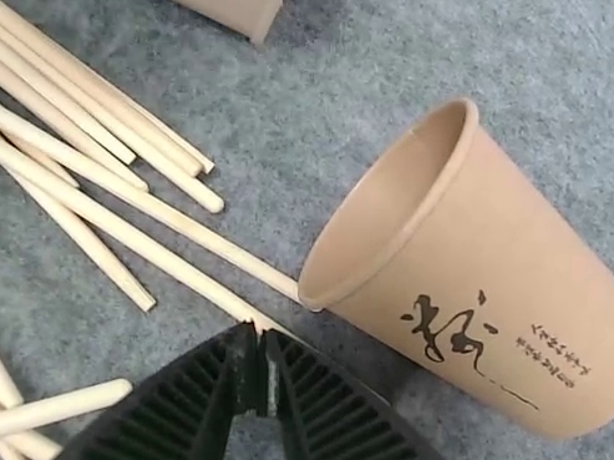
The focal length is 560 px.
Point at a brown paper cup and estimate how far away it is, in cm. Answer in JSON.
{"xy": [445, 257], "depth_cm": 12.0}
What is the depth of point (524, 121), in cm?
19.8
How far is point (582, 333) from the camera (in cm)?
13.0
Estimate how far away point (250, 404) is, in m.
0.124
